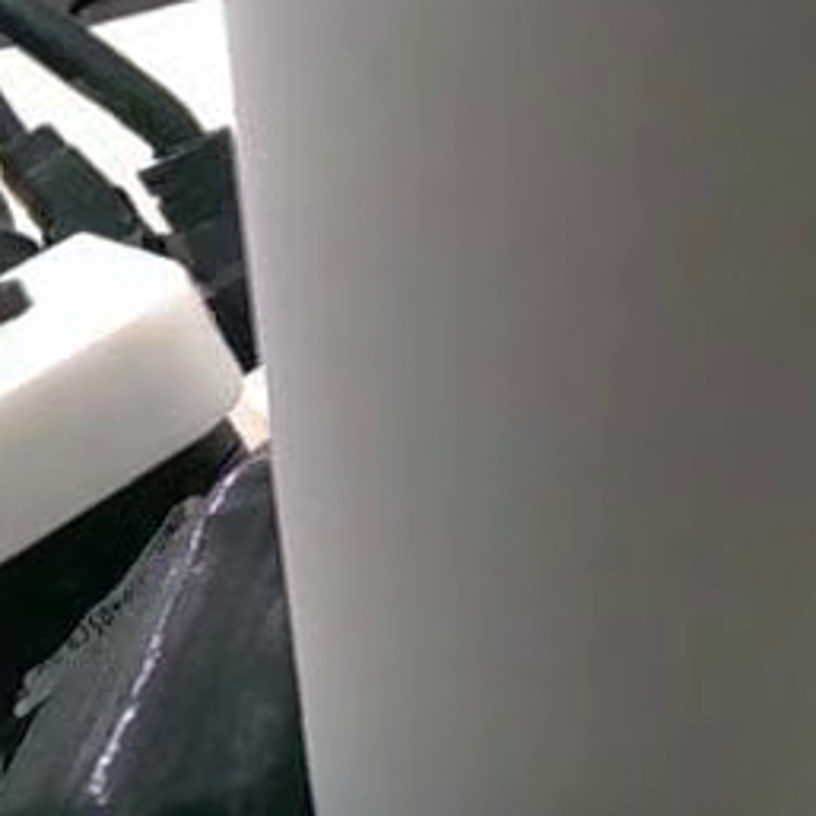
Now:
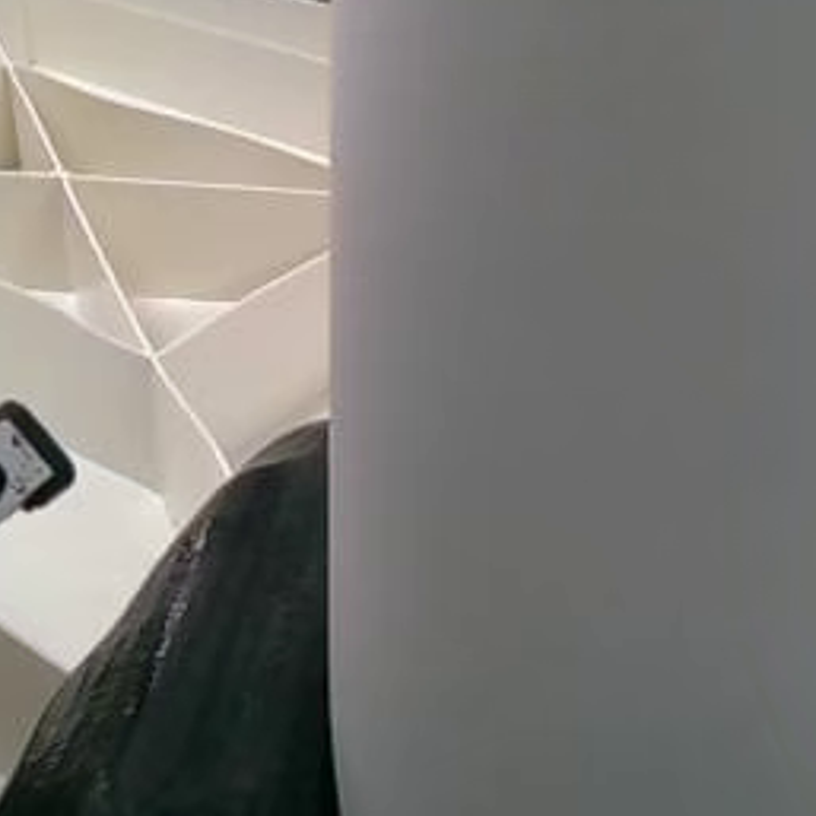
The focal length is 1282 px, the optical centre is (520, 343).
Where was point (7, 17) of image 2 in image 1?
hidden
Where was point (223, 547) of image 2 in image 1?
on the gripper
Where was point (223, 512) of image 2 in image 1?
on the gripper
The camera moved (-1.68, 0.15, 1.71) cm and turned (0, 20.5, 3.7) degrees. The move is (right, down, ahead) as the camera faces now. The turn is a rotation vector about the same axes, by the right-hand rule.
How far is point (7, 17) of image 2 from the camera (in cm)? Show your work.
Same point in image 1: hidden, so can't triangulate
Depth: about 48.8 cm
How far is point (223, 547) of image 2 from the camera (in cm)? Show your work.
Same point in image 1: it moves with the camera, so can't triangulate
Depth: about 6.8 cm
